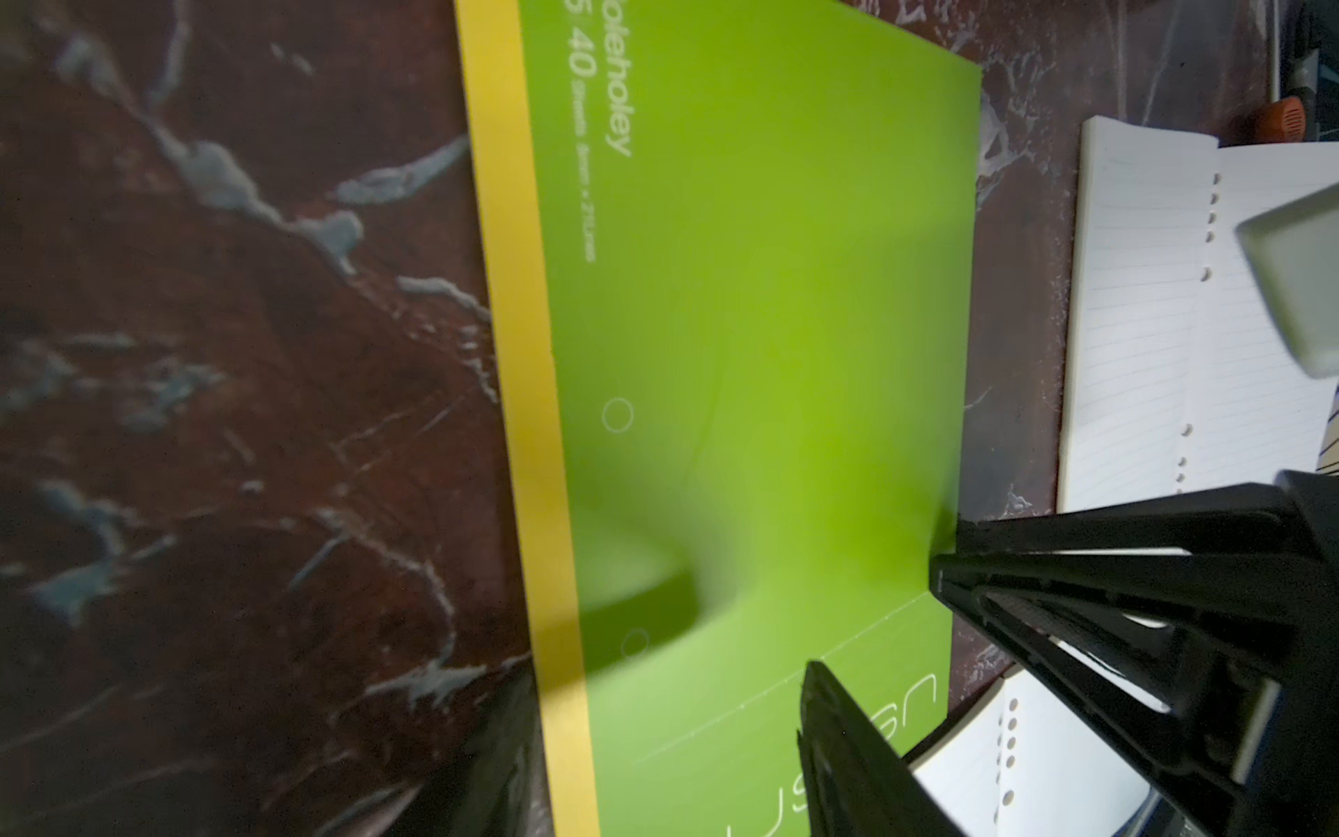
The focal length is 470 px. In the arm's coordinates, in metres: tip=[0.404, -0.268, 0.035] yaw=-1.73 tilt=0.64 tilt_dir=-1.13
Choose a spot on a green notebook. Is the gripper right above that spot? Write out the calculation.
Green notebook: pixel (727, 155)
Spot straight below the gripper: (633, 642)
Offset right in the image: about 0.024 m
Offset up in the image: about 0.103 m
Image right, in the arm's axes = (cos(yaw), sin(yaw)) = (cos(-1.73), sin(-1.73)) = (-0.159, -0.987)
Image up, in the arm's axes = (-sin(yaw), cos(yaw)) = (0.987, -0.159)
Move = offset right * image right + offset up * image up = 0.024 * (-0.159, -0.987) + 0.103 * (0.987, -0.159) = (0.098, -0.040) m
Target = tip + move = (0.404, -0.268) + (0.098, -0.040) = (0.502, -0.308) m
Distance to move = sqrt(0.098^2 + (-0.040)^2) = 0.106 m
Lined up (within 0.02 m)? 0.106 >= 0.02, so no
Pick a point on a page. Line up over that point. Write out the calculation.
Page: pixel (1146, 176)
Spot straight below the gripper: (633, 642)
Offset right in the image: about 0.262 m
Offset up in the image: about 0.136 m
Image right, in the arm's axes = (cos(yaw), sin(yaw)) = (cos(-1.73), sin(-1.73)) = (-0.159, -0.987)
Image up, in the arm's axes = (-sin(yaw), cos(yaw)) = (0.987, -0.159)
Move = offset right * image right + offset up * image up = 0.262 * (-0.159, -0.987) + 0.136 * (0.987, -0.159) = (0.093, -0.280) m
Target = tip + move = (0.404, -0.268) + (0.093, -0.280) = (0.497, -0.548) m
Distance to move = sqrt(0.093^2 + (-0.280)^2) = 0.295 m
Already lined up (within 0.02 m)? 0.295 >= 0.02, so no
